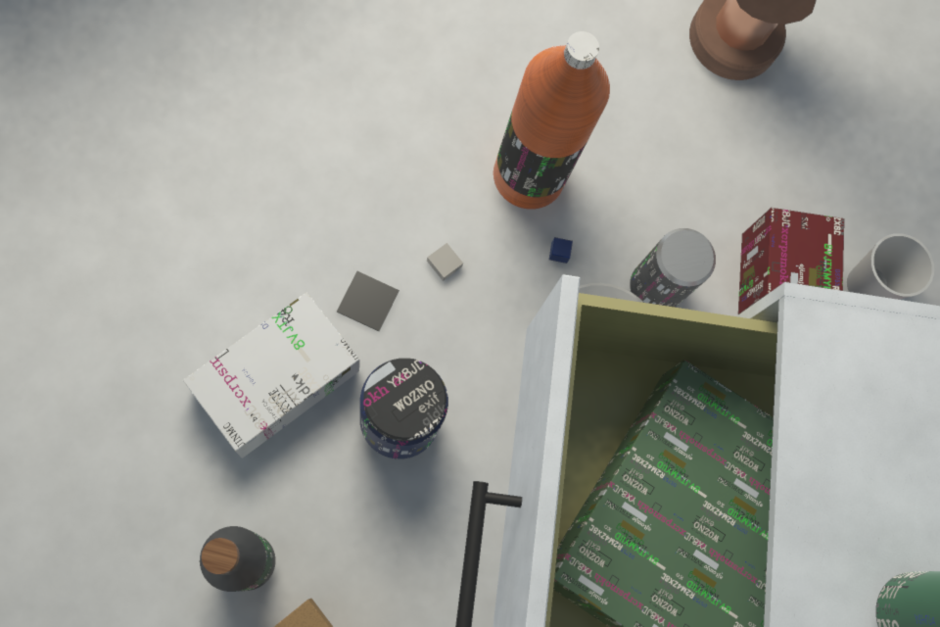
range the box at <790, 254> to the bottle at <551, 121>:
33.6 cm.
distance from the point at <927, 512> to the block at <445, 262>:
64.9 cm.
estimated depth of the box at <790, 254>:
115.8 cm.
the point at <59, 473> z-depth:
110.7 cm.
